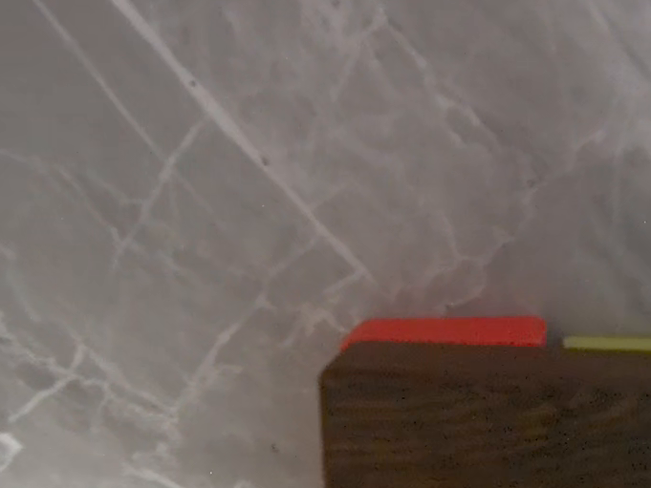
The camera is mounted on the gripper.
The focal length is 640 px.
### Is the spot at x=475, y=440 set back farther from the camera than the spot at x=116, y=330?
no

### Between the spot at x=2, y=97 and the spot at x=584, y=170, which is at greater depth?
the spot at x=2, y=97

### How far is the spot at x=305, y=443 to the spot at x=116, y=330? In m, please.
about 0.036m

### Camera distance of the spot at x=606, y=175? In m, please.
about 0.094m

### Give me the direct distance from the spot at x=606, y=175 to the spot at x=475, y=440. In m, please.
about 0.046m

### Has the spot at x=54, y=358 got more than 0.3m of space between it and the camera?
no

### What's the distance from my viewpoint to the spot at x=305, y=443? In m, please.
about 0.115m

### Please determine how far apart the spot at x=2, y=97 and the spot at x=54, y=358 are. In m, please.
about 0.039m

